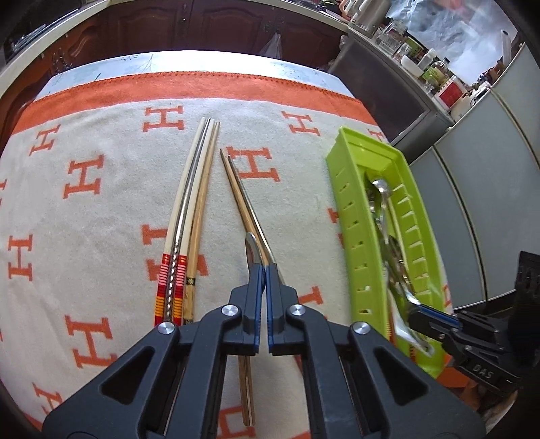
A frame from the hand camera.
If I'm looking through this camera, how far away is the wooden-handled spoon at [252, 247]? A rough figure will do. Answer: 16 cm.
Is the cloth at [101, 209] more than 30 cm from where the picture was taken? (Y/N) Answer: N.
Estimate the camera's range to the spot at [285, 306]. A rough figure will do. Answer: 8 cm.
Is the spot at [341, 242] or the spot at [108, 320] the nearer one? Answer: The spot at [108, 320].
For my depth test, please say which of the spot at [133, 62] and the spot at [296, 216] is the farther object. Answer: The spot at [133, 62].
Next: the spot at [330, 336] or the spot at [99, 196], which is closer to the camera? Answer: The spot at [330, 336].
